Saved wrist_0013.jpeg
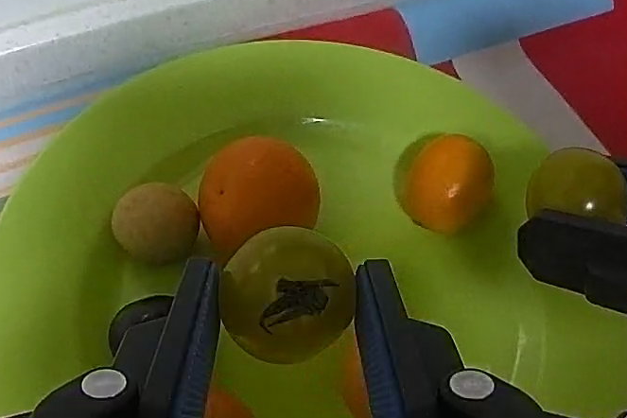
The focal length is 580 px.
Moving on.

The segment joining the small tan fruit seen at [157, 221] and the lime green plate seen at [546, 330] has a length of 135 millimeters.
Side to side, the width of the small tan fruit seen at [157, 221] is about 28 millimeters.
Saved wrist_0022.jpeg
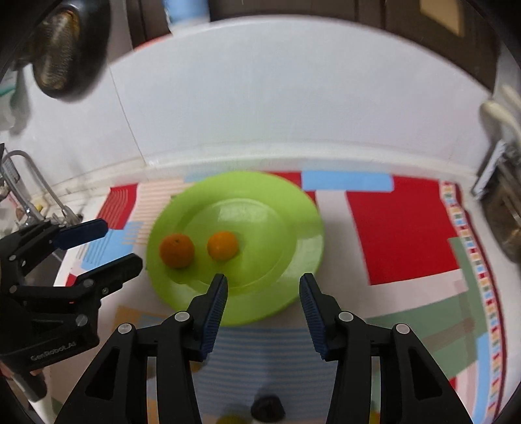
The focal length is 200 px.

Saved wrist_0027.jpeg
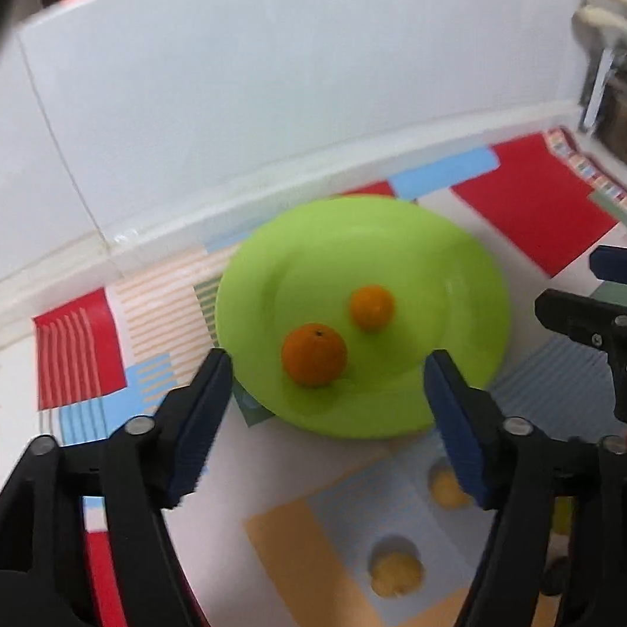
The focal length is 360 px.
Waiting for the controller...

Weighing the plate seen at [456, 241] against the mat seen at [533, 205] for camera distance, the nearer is the plate.
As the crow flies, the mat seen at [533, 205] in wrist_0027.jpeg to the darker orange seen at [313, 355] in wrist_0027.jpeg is 299 millimeters.
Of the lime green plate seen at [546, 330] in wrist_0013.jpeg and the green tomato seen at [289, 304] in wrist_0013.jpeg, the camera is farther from the lime green plate.
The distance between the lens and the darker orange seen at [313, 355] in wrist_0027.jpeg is 206 millimeters.
